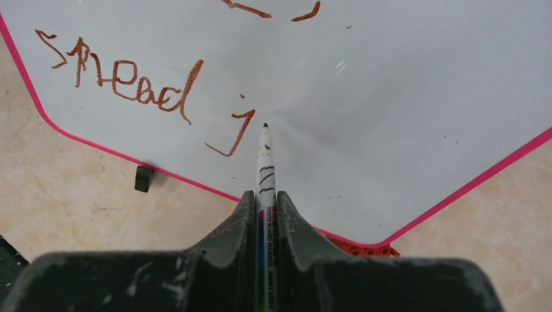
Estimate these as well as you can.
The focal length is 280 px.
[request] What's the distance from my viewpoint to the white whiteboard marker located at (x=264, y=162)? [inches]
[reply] The camera is 5.9 inches from the white whiteboard marker located at (x=264, y=162).
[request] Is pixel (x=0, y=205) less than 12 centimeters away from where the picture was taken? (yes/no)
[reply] no
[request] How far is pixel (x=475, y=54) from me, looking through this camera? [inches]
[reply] Pixel (x=475, y=54) sits about 5.5 inches away.
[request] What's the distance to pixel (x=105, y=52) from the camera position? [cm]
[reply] I'd estimate 18.8 centimeters.
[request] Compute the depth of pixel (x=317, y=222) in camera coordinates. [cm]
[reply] The camera is 27.7 centimeters from pixel (x=317, y=222).
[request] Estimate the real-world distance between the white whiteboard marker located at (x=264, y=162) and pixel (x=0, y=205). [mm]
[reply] Straight line: 317 millimeters.
